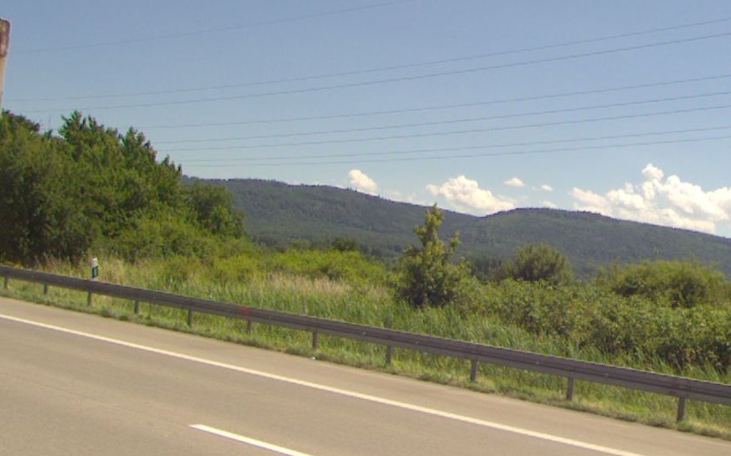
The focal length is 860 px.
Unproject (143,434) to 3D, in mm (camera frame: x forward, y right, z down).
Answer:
(7832, -1880, 1729)

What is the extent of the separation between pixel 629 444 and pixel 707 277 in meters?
23.5

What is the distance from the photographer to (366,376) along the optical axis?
15.0m

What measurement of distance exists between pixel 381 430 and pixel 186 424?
207cm

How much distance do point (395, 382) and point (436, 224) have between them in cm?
1258

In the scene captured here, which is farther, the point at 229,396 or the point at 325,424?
the point at 229,396

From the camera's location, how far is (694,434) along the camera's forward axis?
1182 centimetres

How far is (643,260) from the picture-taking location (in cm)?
3279

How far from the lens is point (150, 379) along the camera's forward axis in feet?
38.1

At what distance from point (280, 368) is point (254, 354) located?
203cm

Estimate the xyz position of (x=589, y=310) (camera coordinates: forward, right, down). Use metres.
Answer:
(23.85, 6.35, 2.21)

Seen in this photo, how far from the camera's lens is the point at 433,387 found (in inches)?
572

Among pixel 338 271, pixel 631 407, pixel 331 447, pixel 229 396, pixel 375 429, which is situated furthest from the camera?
pixel 338 271

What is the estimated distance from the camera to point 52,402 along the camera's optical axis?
9135mm

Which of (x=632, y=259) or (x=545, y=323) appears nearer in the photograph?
(x=545, y=323)

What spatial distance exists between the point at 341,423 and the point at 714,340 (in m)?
14.3

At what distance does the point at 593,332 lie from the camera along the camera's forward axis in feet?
73.5

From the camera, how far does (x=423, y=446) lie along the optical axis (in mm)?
8528

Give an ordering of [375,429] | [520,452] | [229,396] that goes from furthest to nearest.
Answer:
[229,396], [375,429], [520,452]

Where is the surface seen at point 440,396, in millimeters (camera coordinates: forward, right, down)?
(13417, 1173, 2527)

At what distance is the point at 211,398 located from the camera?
10.5 metres

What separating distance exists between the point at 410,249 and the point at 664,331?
8588 millimetres
